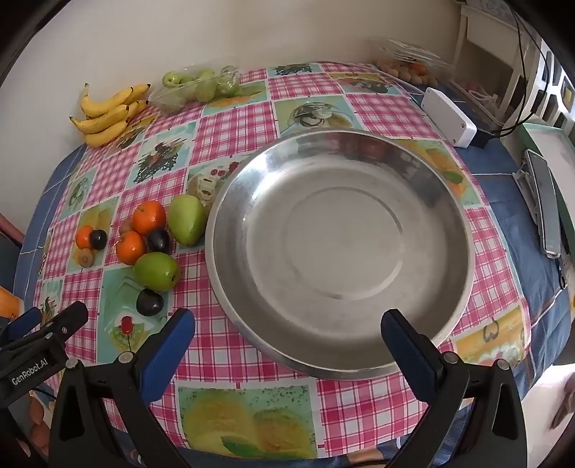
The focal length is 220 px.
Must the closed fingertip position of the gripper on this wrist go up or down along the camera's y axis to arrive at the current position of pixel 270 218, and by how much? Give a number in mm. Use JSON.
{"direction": "up", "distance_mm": 64}

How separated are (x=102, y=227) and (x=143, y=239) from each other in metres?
0.120

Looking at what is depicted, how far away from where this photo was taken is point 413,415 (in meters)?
0.116

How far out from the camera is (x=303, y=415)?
13.1 centimetres

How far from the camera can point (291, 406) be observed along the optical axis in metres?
0.135

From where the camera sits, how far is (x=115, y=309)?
0.606ft

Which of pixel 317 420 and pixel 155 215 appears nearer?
pixel 317 420

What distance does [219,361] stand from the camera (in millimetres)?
158

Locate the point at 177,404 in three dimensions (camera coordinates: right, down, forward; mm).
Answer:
(-96, 138, 139)

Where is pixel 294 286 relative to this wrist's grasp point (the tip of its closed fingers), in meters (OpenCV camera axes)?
(0.005, -0.004, 0.051)

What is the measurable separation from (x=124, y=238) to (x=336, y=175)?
235mm

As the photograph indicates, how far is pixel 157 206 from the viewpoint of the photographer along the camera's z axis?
0.672ft

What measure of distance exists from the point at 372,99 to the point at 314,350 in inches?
14.54

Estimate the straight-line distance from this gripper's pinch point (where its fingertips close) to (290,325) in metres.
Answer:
0.043

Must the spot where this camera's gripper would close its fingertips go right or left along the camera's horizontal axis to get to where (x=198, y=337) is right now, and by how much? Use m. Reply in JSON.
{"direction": "left", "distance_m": 0.077}

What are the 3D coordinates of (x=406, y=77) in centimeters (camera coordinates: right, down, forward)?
(25.7, -36.4, 31.3)

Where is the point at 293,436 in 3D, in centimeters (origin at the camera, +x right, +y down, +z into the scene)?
(0.5, 14.4, 12.3)

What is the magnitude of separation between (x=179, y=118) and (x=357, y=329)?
421 millimetres

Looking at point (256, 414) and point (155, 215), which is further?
point (155, 215)

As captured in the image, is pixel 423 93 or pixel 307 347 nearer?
pixel 307 347

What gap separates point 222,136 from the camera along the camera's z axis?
0.904 feet

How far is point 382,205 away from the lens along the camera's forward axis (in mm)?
203

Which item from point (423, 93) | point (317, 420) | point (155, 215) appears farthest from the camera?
point (423, 93)

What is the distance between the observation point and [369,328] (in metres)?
0.158

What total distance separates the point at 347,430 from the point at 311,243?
163 millimetres

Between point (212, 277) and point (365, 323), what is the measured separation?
0.124m

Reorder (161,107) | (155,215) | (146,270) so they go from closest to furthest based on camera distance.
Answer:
(146,270)
(155,215)
(161,107)
